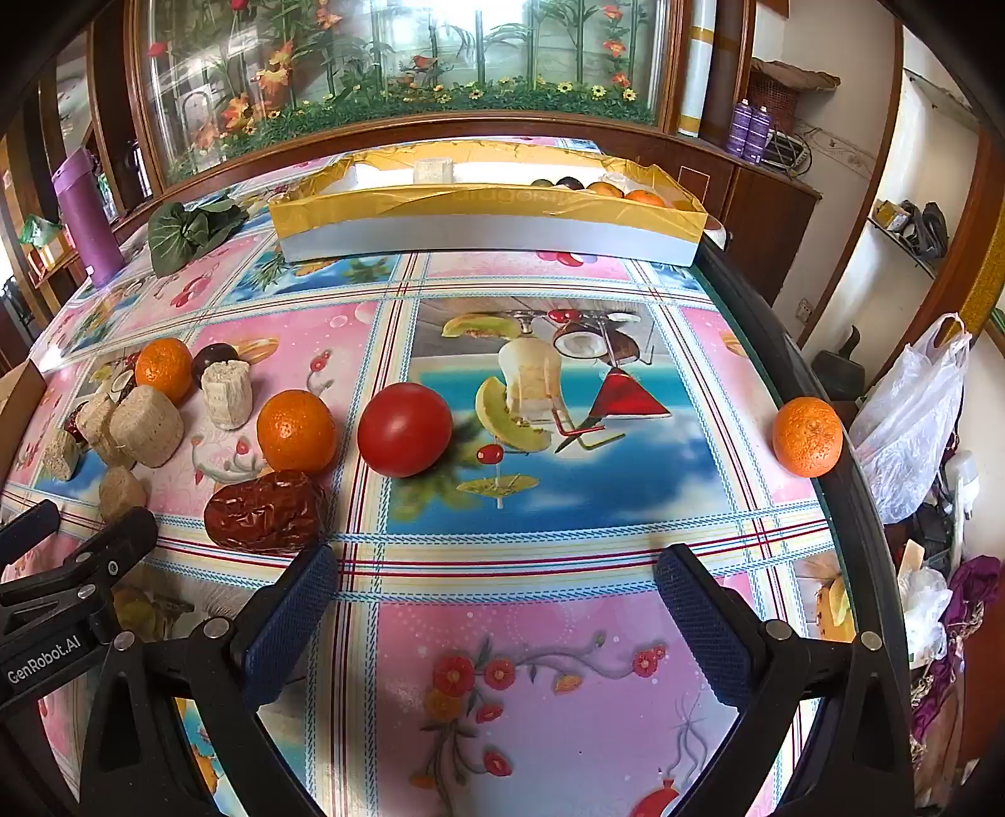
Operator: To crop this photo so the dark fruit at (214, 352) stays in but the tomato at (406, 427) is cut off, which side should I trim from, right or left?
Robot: Right.
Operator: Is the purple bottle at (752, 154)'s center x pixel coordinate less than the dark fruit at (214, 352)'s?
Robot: No.
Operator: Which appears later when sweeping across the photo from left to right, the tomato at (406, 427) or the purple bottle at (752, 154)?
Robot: The purple bottle.
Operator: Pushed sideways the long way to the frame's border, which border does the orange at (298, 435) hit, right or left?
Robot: Right.
